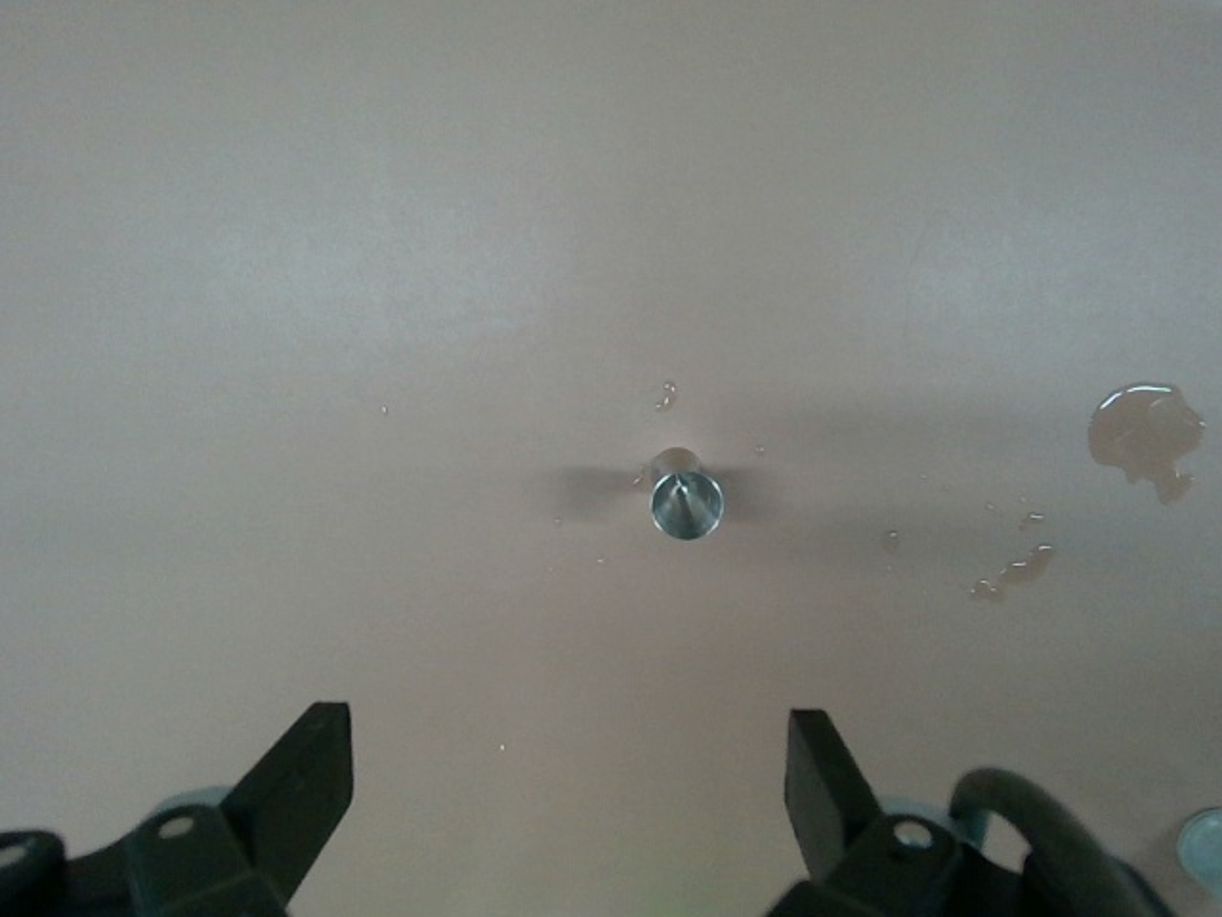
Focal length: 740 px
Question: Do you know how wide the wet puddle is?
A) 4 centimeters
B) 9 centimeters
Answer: B)

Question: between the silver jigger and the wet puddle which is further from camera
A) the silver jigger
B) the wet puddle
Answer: B)

